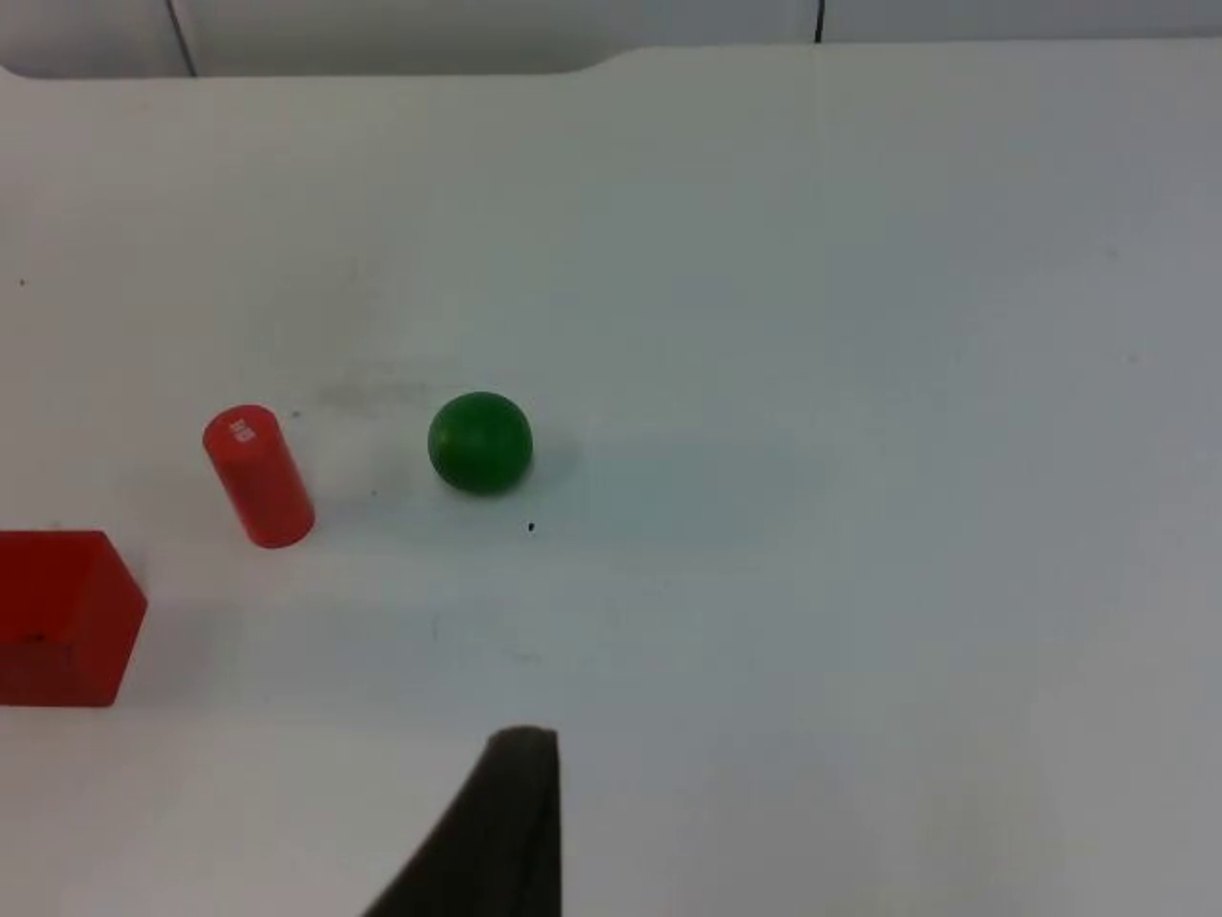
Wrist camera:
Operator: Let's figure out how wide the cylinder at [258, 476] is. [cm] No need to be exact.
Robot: I'd put it at 3 cm.
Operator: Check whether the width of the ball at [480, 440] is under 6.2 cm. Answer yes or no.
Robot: Yes.
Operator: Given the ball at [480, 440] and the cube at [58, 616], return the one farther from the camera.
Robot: It's the ball.
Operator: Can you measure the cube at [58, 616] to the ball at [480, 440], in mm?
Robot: Best guess: 166 mm.
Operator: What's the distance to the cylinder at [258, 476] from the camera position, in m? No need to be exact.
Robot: Estimated at 0.45 m.
